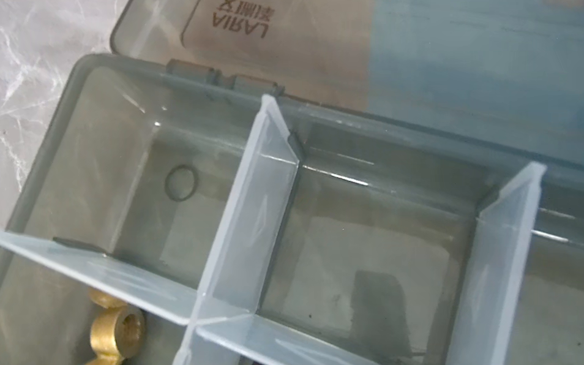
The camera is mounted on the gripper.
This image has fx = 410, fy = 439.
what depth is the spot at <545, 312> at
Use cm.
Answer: 14.0 cm
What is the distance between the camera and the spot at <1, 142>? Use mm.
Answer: 208 mm
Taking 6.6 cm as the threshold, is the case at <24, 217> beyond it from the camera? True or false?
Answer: True
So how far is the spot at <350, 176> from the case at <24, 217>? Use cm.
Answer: 11.5 cm
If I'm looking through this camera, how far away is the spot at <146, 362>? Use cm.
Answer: 16.4 cm
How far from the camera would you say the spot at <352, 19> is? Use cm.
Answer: 18.4 cm
